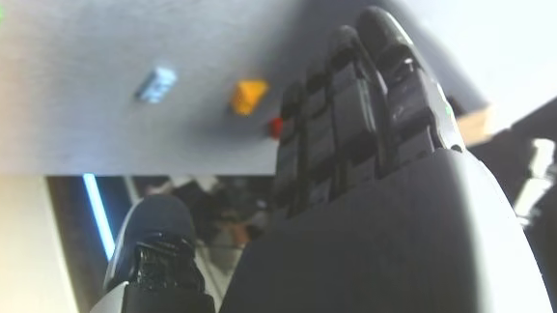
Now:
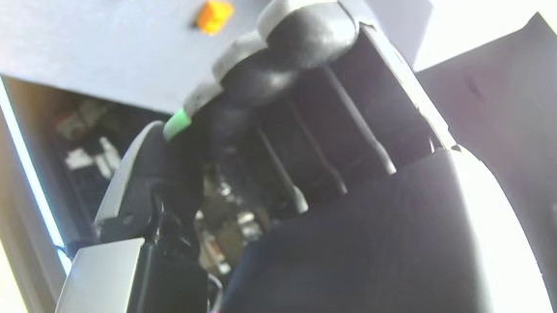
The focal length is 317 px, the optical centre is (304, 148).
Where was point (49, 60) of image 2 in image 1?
[93, 160]
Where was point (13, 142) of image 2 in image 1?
[91, 207]
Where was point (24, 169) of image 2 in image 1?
[99, 233]
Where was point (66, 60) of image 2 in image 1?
[108, 157]
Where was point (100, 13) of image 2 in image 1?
[130, 116]
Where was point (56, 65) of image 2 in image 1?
[100, 162]
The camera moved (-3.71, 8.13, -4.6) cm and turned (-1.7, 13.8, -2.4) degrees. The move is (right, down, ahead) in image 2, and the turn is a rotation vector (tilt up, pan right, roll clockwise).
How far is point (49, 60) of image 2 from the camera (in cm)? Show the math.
Same point in image 1: (93, 160)
Lens distortion: small
Corrected for the turn = (93, 160) rotated by (1.7, -13.8, 2.4) degrees = (-41, 139)
Parallax in x = -41 − 49 = -90 px
Pixels from centre = -41 − 304 = -345 px
Depth = (focal length × move right − pixels from centre × move ahead) ÷ parallax = (317 × (-3.71) − (-345) × (-4.6)) ÷ (-90) = (-1176.07 − 1587) ÷ (-90) = -2763.07 ÷ (-90) = 30.7 cm
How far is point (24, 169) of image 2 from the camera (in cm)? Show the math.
Same point in image 1: (99, 233)
Lens distortion: small
Corrected for the turn = (99, 233) rotated by (1.7, -13.8, 2.4) degrees = (-34, 228)
Parallax in y = 228 − 169 = 59 px
Pixels from centre = 228 − 148 = 80 px
Depth = (focal length × move down − pixels from centre × move ahead) ÷ parallax = (317 × 8.13 − 80 × (-4.6)) ÷ 59 = (2577.21 − (-368)) ÷ 59 = 2945.21 ÷ 59 = 49.9 cm
